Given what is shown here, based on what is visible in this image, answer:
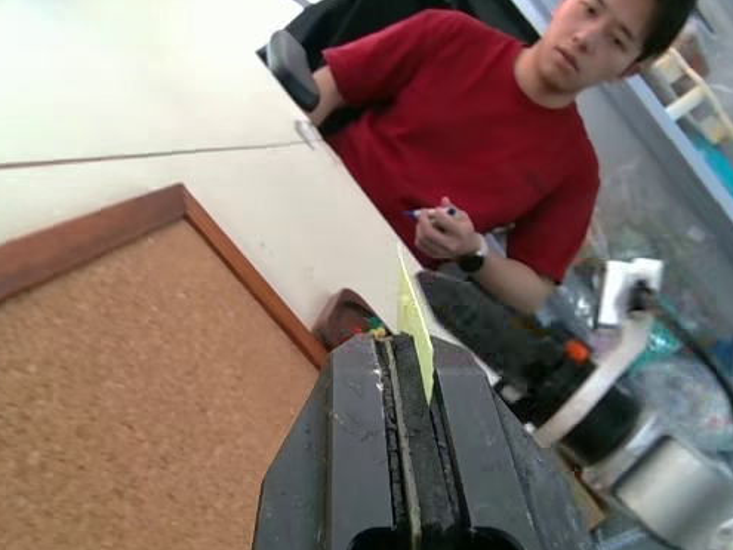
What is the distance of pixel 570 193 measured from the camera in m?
0.965

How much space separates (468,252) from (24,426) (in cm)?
79.6

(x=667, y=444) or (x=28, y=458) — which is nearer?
(x=28, y=458)

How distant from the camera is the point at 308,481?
0.206 feet

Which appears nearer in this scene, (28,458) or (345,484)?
(345,484)

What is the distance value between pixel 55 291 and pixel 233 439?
0.089 m

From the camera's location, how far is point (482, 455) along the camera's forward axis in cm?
6.5

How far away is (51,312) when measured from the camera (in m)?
0.199

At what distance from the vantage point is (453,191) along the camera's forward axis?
93.8cm

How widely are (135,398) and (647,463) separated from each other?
259 mm

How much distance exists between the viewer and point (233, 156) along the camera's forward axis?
17.74 inches

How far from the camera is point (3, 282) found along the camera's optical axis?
188 mm

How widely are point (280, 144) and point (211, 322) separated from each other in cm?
33.9

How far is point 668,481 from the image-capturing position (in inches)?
12.06

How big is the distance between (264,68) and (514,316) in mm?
596

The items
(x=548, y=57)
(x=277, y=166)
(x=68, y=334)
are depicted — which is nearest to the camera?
(x=68, y=334)

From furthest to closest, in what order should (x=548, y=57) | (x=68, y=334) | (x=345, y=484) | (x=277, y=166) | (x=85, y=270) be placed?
(x=548, y=57) → (x=277, y=166) → (x=85, y=270) → (x=68, y=334) → (x=345, y=484)

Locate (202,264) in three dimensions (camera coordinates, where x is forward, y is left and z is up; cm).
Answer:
(29.6, 8.4, 0.5)

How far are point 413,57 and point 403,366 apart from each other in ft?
3.046

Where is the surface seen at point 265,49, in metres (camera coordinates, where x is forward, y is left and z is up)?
(0.861, 0.146, 0.326)

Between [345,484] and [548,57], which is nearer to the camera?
[345,484]

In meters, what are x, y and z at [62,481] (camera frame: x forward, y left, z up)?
(0.164, 0.089, -0.060)

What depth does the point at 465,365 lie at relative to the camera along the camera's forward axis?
0.262ft
